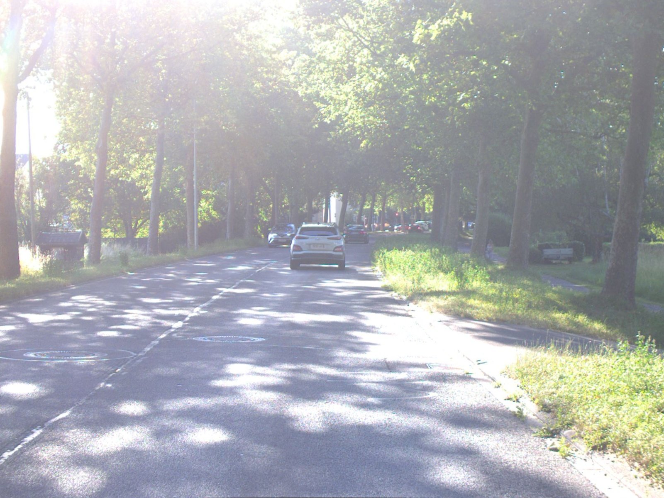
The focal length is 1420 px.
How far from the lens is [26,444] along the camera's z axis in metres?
9.90

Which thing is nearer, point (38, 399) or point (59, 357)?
point (38, 399)

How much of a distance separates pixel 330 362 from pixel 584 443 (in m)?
6.13

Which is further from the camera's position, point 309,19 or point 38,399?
point 309,19

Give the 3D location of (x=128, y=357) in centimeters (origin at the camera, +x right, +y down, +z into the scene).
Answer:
(-234, 123, 1629)

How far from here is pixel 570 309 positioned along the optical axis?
976 inches

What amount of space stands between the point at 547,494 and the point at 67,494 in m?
2.75

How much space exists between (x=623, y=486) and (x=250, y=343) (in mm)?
10165

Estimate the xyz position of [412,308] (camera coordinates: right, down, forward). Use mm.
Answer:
(1432, 1053, 25414)

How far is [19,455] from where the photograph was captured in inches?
370

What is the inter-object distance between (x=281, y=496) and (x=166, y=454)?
67.4 inches

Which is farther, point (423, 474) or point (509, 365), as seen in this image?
point (509, 365)

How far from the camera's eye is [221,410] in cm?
1166

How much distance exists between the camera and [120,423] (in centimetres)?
1092

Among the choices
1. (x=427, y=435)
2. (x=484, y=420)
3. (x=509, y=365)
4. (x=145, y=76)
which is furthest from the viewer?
(x=145, y=76)

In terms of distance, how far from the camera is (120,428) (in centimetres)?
1067

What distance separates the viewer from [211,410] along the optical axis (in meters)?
11.7

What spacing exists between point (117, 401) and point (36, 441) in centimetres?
226

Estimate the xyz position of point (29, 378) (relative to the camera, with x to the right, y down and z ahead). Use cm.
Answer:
(-296, 126, 1385)

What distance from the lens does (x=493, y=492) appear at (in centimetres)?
829

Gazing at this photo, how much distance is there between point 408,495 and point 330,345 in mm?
9806

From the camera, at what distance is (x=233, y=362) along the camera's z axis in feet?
52.0

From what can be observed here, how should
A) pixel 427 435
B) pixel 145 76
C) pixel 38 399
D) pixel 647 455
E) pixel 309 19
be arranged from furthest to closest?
pixel 145 76
pixel 309 19
pixel 38 399
pixel 427 435
pixel 647 455
